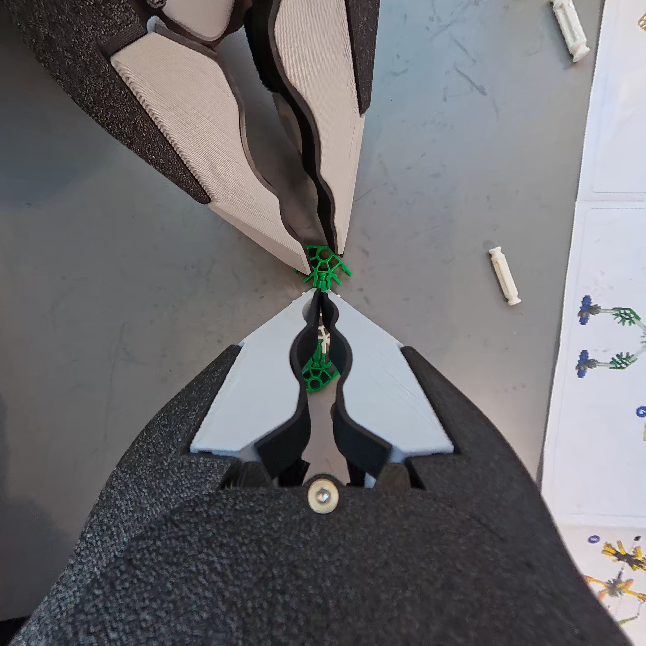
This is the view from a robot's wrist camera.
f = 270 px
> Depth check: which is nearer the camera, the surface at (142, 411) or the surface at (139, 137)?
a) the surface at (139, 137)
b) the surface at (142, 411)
a
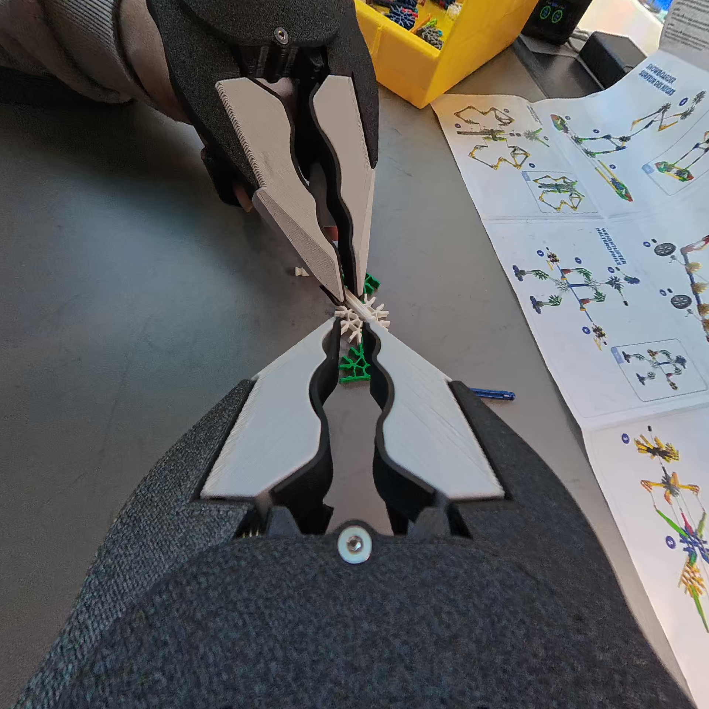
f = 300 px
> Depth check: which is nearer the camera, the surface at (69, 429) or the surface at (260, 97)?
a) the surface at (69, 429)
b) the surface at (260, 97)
b
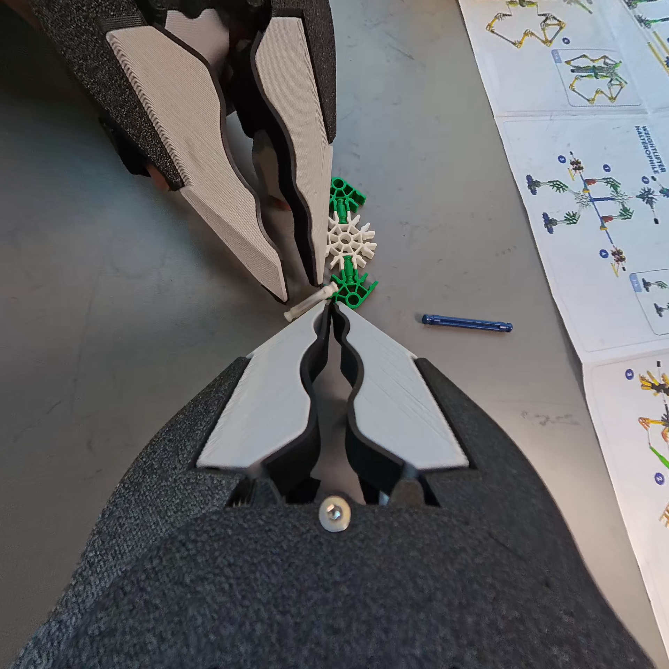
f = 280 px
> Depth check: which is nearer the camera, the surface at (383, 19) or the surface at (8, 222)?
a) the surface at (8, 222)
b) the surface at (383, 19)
a
